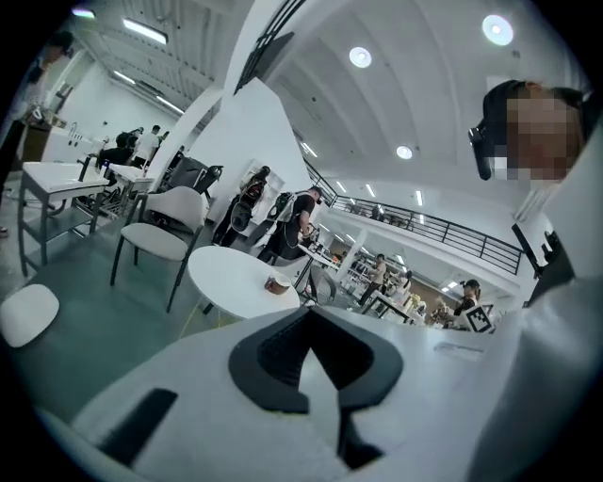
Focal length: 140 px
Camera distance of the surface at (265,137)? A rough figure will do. Depth: 3.1 m.
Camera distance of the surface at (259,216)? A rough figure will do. Depth: 3.6 m.
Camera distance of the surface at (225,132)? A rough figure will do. Depth: 2.6 m.
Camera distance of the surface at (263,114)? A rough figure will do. Depth: 2.9 m.
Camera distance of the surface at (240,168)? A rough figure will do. Depth: 3.1 m.
